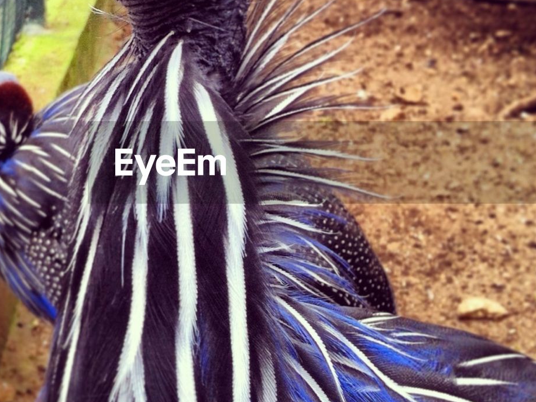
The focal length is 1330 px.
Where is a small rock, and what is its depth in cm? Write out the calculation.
Location: (481, 309)
Opposite edges: (457, 306), (509, 311)
Size in the image = √((509 - 457)² + (311 - 306)²) = 52 px
True size ≈ 5.3 cm
Depth = focal length · true size / size in the image = 1330 · 5.3 / 52 = 135.6 cm
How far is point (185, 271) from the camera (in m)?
0.76
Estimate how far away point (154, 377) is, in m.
0.76
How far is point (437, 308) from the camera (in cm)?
139.5
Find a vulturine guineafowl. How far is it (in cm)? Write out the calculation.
Location: (20, 186)
Opposite edges: (4, 71), (36, 314)
Size in the image = √((36 - 4)² + (314 - 71)²) = 245 px
True size ≈ 22.4 cm
Depth = focal length · true size / size in the image = 1330 · 22.4 / 245 = 121.6 cm
